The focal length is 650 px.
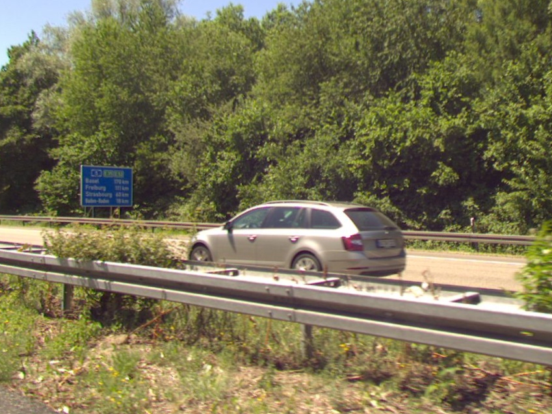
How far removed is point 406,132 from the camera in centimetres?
2973

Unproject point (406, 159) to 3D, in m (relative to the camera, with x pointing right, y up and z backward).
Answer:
(6.02, 2.13, -29.63)

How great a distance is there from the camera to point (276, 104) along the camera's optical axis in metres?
40.1

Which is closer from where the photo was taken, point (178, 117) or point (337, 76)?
point (337, 76)

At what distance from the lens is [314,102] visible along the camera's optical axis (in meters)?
37.0

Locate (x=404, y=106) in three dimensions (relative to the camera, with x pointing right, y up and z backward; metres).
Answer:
(6.62, 4.97, -32.77)

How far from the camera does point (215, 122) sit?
44.6 m

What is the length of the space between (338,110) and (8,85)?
43025 millimetres

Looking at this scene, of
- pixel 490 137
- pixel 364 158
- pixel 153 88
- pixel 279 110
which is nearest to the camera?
pixel 490 137

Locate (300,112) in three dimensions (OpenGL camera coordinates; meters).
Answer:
(1.45, 5.43, -37.82)

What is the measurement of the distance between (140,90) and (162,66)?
3.08 metres

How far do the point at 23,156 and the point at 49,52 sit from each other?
426 inches

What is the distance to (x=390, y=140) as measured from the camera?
2957cm

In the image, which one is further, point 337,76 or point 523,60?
point 337,76

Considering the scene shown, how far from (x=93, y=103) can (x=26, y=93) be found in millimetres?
18438

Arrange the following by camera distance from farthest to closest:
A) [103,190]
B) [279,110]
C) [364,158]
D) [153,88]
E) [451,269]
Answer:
[153,88] > [103,190] > [279,110] > [364,158] > [451,269]

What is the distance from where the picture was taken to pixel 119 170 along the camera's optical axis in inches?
1811

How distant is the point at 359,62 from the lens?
119ft

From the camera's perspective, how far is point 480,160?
2899cm

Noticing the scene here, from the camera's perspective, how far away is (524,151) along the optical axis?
2598cm

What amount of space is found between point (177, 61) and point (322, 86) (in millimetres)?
18711

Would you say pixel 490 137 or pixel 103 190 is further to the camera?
pixel 103 190

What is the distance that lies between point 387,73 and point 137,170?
22651 mm
